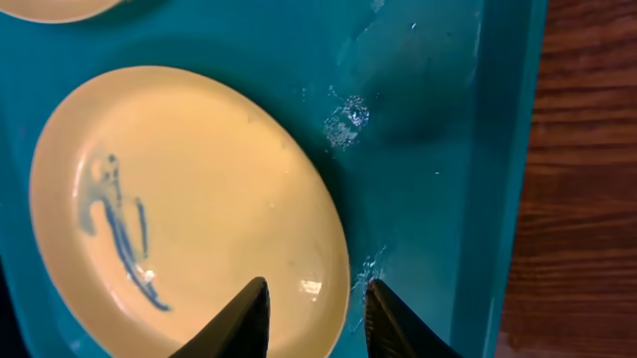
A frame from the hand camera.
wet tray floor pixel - (x=418, y=149)
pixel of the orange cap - Not in view.
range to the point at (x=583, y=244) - 5.3in.
